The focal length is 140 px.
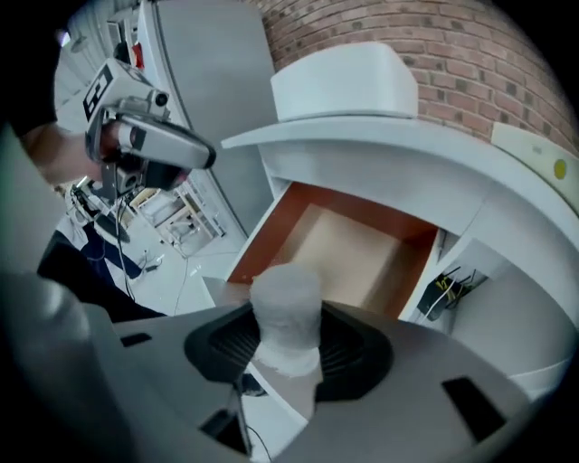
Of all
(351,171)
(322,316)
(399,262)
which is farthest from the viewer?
(399,262)

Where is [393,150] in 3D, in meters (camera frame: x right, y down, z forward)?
(0.089, -0.070, 0.092)

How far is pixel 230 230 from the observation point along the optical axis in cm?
81.0

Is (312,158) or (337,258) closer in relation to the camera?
(312,158)

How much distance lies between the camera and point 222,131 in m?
0.465

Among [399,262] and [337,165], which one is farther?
[399,262]

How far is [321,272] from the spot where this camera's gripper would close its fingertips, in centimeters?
20.3

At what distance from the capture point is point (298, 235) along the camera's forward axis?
1.148 ft

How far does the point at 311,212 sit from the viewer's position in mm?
354

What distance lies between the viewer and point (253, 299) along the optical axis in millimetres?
80

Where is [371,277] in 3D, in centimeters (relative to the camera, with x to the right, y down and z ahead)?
(15.7, 8.9, 23.9)

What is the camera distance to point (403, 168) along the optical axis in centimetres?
9.5

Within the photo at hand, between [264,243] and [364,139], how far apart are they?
283 millimetres

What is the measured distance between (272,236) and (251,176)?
18.45 inches

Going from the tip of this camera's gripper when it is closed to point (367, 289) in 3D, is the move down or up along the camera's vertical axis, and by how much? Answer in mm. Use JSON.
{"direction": "down", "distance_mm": 60}

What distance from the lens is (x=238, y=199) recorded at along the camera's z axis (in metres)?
0.655

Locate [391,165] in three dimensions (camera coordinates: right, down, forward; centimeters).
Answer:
(9.2, -6.1, 10.2)

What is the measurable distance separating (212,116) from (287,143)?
514mm

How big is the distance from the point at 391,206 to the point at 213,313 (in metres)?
0.182

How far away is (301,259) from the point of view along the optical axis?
0.325 m

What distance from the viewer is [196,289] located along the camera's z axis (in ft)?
2.917

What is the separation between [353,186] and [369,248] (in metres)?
0.164

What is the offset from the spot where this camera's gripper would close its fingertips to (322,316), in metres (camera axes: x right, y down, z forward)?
(0.028, 0.004, -0.025)

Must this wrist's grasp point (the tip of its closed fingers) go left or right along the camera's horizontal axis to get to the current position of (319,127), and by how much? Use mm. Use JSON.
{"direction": "right", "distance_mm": 26}

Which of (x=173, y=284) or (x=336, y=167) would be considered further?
(x=173, y=284)

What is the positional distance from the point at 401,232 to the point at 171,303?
1.551 m

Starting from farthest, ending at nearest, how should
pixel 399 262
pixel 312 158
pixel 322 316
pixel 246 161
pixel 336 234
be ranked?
pixel 246 161, pixel 336 234, pixel 399 262, pixel 312 158, pixel 322 316
